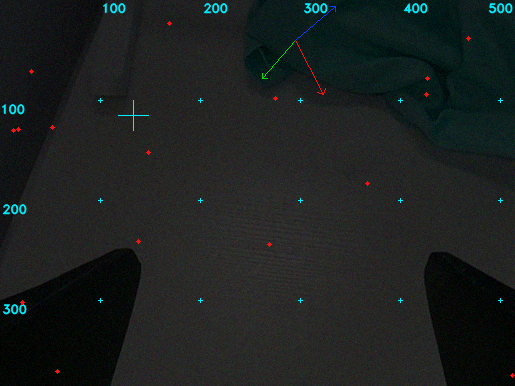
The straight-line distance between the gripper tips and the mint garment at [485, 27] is 32.6 centimetres.
